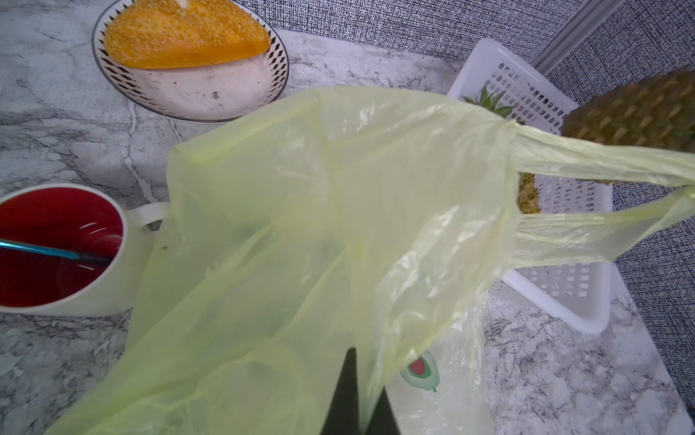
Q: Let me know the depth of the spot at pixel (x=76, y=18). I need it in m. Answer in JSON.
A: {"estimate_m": 0.300}
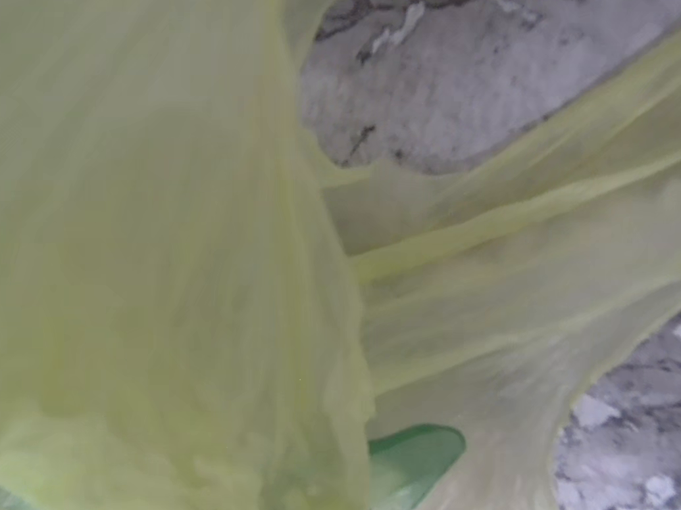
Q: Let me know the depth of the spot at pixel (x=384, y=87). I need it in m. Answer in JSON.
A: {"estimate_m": 0.102}
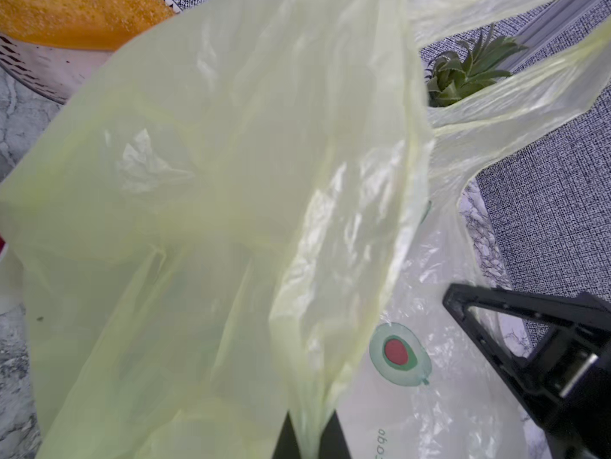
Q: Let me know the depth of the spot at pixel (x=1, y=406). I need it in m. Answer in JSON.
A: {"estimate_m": 0.220}
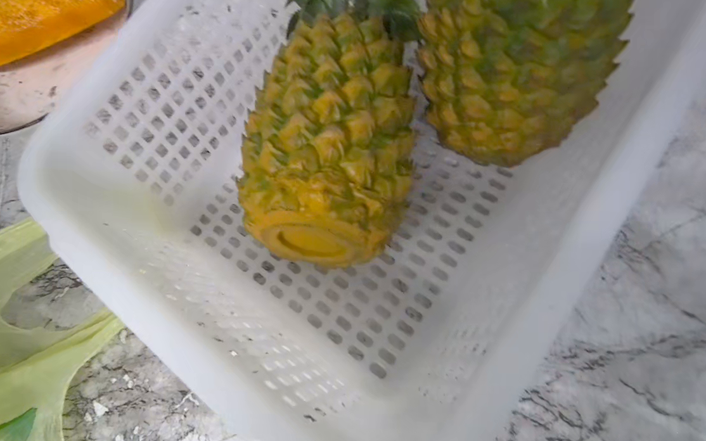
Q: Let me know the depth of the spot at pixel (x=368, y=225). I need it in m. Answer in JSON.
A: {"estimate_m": 0.212}
